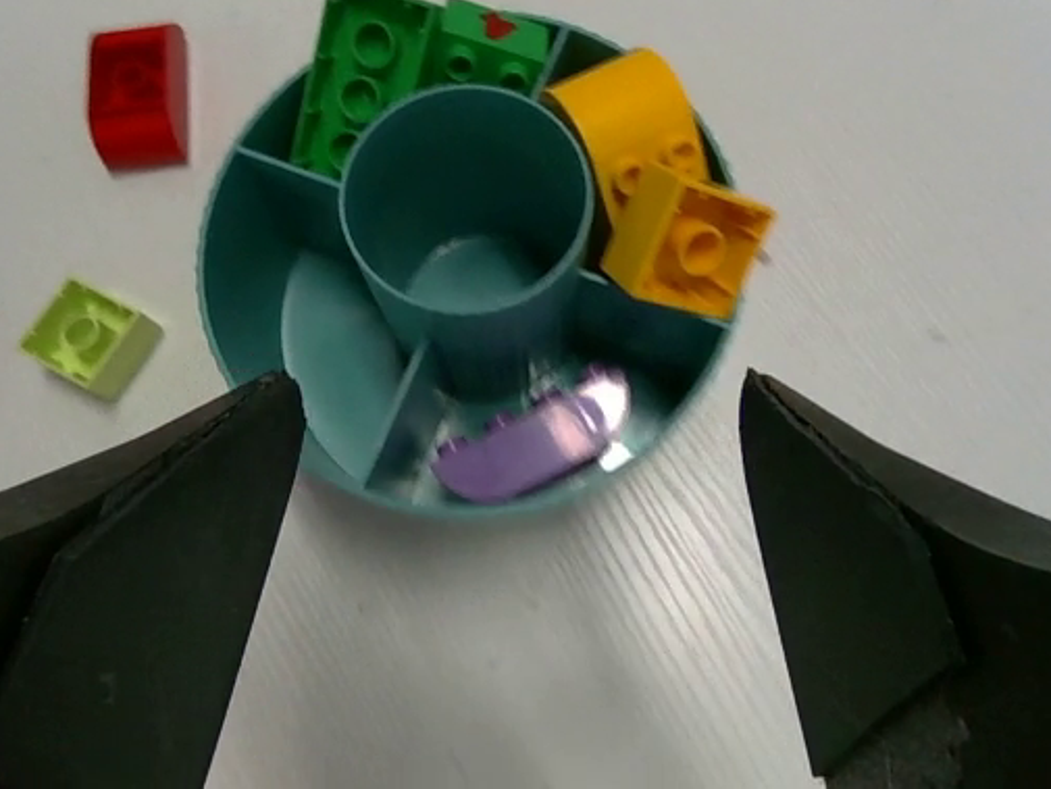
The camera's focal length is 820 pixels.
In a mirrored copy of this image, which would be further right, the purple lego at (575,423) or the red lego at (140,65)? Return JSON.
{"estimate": "the red lego"}
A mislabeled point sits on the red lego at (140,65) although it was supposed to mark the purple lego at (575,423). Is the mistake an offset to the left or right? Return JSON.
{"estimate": "left"}
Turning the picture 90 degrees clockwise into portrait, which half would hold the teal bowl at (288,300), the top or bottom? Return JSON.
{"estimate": "top"}
